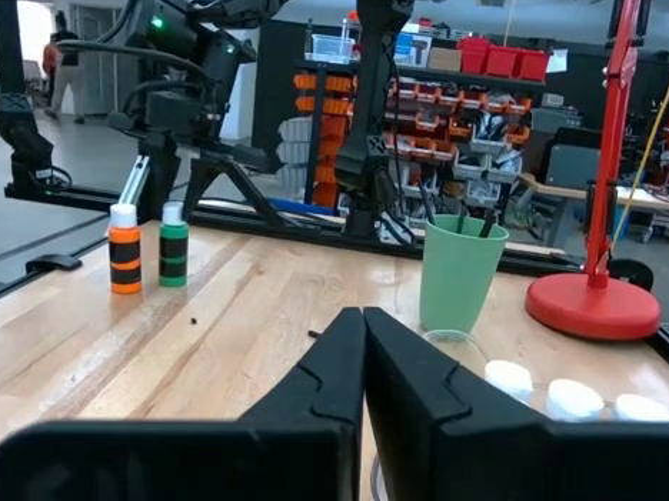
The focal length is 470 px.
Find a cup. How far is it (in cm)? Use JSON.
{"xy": [461, 253], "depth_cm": 47.1}
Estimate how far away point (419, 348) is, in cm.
8.1
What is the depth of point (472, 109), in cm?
211.2
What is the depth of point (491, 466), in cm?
4.4
